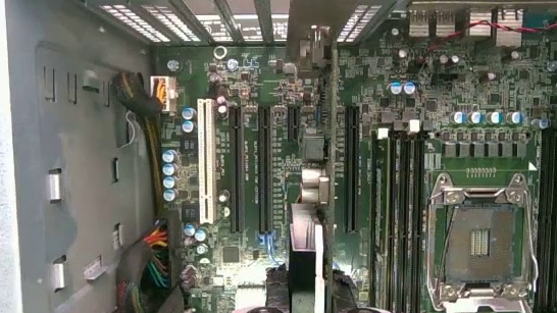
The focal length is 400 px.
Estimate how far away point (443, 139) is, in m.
0.289
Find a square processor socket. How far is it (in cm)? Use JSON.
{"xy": [480, 231], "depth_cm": 29.2}
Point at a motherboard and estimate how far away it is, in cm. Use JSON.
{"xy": [458, 147], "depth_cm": 28.4}
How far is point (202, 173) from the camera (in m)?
0.274
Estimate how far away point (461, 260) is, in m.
0.293
